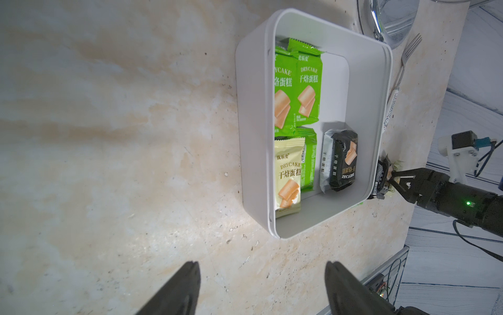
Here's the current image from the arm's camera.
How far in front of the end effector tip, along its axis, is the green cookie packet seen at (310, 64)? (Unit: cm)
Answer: Approx. 14.7 cm.
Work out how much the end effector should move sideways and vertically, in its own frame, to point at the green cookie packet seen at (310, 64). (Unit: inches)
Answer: 2.3 in to the right, 3.6 in up.
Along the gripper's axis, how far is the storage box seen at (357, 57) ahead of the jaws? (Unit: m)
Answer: Approx. 0.188 m.
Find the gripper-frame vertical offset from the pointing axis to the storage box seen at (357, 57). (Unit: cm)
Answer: 10.0 cm up.
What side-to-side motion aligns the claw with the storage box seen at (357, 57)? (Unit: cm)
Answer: 12.6 cm to the right.
